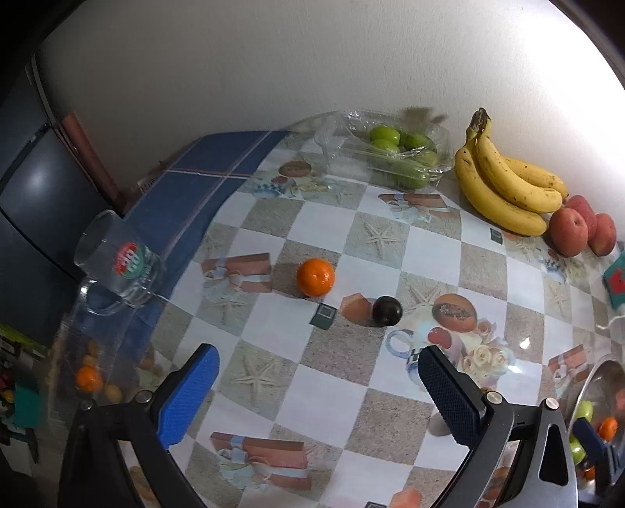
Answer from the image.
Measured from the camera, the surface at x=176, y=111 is 42.9 centimeters away.
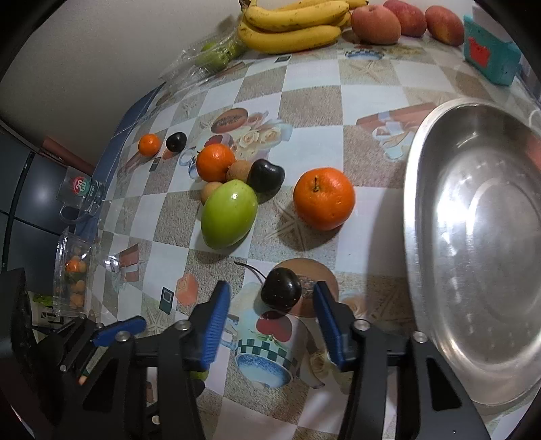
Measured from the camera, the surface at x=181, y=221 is 20.0 centimeters away.
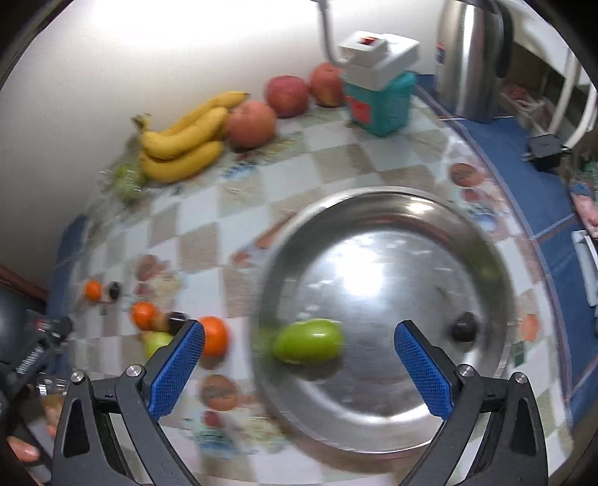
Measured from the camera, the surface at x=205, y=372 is 20.2 centimeters away.
